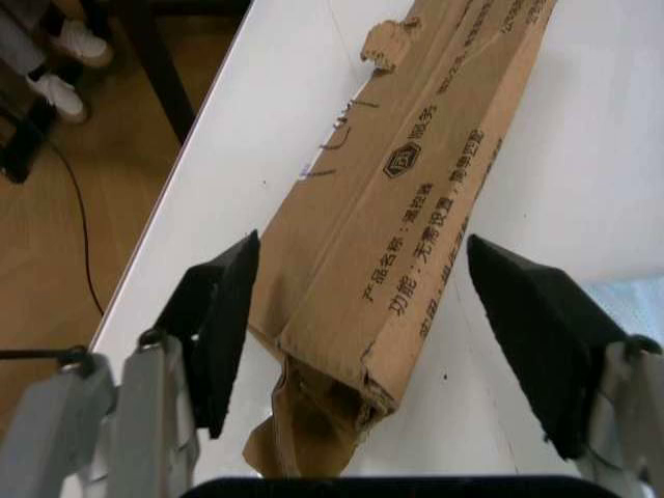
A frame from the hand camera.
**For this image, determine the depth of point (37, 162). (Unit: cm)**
135.3 centimeters

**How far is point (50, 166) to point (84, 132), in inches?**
6.4 inches

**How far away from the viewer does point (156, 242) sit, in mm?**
180 millimeters

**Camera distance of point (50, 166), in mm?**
1336 millimeters

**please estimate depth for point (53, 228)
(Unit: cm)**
120.6 centimeters

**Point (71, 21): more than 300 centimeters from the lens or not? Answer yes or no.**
no

